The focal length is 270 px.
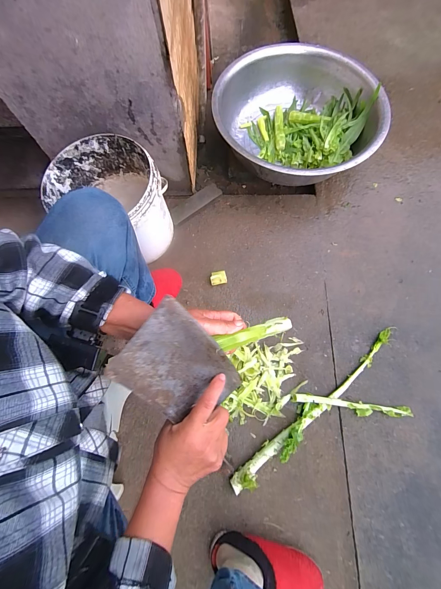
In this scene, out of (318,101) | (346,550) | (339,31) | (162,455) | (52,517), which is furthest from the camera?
(339,31)

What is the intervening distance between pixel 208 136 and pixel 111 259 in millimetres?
835

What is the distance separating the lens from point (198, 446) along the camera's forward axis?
0.33 meters

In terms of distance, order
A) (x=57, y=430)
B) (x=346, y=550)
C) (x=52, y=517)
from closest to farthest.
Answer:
(x=52, y=517)
(x=57, y=430)
(x=346, y=550)

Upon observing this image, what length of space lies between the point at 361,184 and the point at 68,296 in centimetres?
97.5

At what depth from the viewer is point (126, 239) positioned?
16.90 inches

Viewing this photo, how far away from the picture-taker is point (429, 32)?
44.13 inches

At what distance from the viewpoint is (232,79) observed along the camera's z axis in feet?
2.94

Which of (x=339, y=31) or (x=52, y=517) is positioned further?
(x=339, y=31)

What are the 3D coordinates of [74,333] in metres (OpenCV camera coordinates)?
(-0.189, 0.048, 0.347)

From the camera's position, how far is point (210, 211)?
2.911ft

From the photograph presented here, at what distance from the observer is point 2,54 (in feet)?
1.58

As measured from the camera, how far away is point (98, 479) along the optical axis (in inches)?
14.82

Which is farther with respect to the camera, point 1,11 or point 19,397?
point 1,11

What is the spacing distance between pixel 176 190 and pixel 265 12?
1.17 m

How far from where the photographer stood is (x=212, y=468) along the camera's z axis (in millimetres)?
341

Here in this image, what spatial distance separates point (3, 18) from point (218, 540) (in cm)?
110.3

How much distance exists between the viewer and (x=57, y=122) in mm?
629

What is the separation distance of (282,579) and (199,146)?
1.23 metres

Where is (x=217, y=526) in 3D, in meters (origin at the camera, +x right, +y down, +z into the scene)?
(-0.009, 0.523, 0.653)

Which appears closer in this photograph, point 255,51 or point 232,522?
point 232,522

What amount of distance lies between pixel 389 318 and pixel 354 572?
58.9cm

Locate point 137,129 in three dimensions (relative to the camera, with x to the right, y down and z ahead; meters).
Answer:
(-0.215, -0.426, 0.659)
